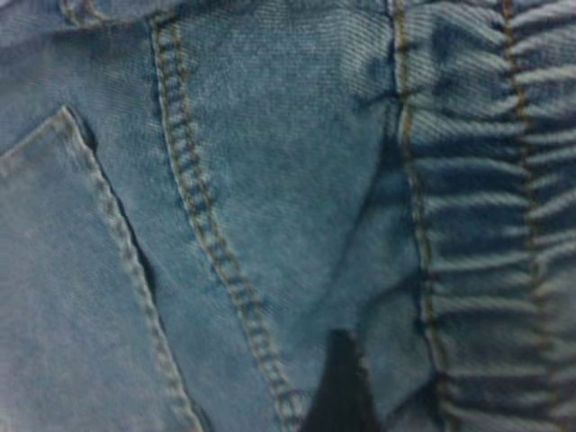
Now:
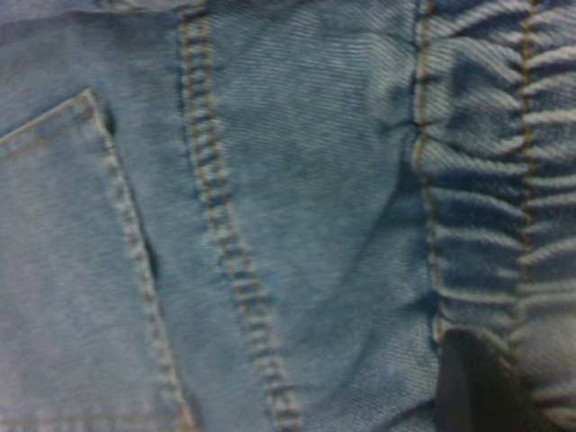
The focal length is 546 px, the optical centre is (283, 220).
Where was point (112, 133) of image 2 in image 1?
[94, 148]
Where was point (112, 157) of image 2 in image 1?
[98, 171]
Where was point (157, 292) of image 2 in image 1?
[156, 306]
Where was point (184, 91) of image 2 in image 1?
[161, 98]
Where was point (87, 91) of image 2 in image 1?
[64, 108]
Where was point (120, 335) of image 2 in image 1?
[127, 353]
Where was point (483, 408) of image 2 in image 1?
on the gripper
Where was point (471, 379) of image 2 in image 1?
on the gripper
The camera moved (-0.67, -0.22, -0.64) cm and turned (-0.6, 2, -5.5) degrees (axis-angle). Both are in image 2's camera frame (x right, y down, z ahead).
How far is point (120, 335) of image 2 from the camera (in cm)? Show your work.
In image 1: (127, 353)
Lens distortion: small
Without the rotation = (127, 353) rotated by (0.6, -2, 5.5) degrees = (95, 332)
Shift in x = 95 - 120 = -25 px
Pixels from centre = 95 - 283 = -188 px
Depth = (focal length * move right - pixels from centre * move ahead) / shift = (546 * (-0.67) - (-188) * (-0.64)) / (-25) = (-365.82 - 120.32) / (-25) = -486.14 / (-25) = 19.4 cm
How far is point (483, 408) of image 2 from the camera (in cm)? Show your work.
In image 1: it moves with the camera, so can't triangulate
Estimated depth ~ 9.2 cm
